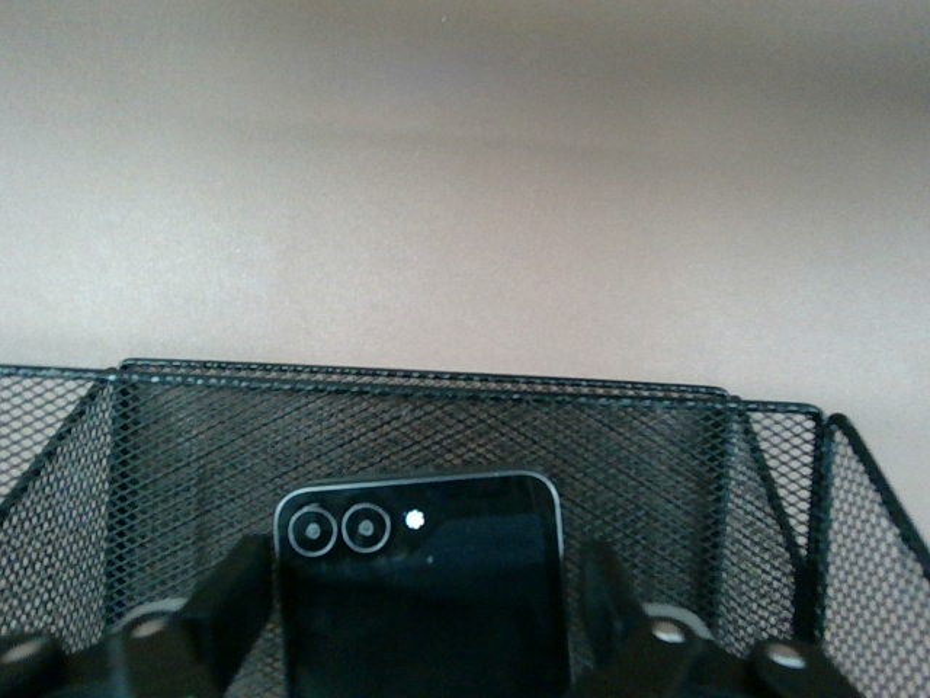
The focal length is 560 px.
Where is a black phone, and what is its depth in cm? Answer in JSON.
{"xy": [419, 582], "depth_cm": 13.9}
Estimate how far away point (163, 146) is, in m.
0.225
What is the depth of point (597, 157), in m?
0.228
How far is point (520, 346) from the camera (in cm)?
22.8
